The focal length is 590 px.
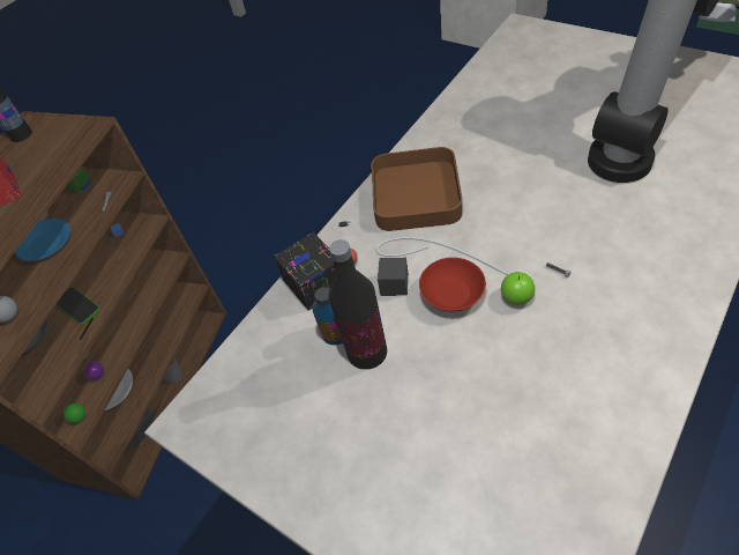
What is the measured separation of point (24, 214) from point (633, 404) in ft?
4.58

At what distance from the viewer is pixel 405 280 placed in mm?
1146

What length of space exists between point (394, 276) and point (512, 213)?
319mm

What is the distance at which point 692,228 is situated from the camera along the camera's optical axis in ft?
3.87

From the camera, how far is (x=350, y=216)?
1323 mm

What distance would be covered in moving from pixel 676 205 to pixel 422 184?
20.98 inches

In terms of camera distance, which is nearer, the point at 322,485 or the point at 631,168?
the point at 322,485

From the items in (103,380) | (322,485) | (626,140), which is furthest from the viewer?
(103,380)

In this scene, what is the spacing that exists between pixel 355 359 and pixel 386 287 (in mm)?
169

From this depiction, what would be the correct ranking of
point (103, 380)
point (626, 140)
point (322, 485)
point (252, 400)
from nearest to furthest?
point (322, 485), point (252, 400), point (626, 140), point (103, 380)

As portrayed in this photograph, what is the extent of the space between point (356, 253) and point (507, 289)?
1.042ft

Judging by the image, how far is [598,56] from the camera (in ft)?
5.12

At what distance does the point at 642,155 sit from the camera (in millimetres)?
1218

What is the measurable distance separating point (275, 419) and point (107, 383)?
0.97 m

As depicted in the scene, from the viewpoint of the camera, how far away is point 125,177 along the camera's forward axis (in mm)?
1769

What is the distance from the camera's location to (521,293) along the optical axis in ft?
3.54

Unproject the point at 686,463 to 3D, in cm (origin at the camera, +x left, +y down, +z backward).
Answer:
(-96.7, 56.5, -180.2)

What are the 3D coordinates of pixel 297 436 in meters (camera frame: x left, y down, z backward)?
(0.125, 0.274, -1.020)

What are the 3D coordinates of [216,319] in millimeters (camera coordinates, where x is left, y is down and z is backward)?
(611, 168, -2359)

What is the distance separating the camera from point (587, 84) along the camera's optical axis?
1.49 metres

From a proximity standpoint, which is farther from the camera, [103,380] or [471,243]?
[103,380]

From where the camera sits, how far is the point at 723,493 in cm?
173.7

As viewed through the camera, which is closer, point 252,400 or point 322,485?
point 322,485
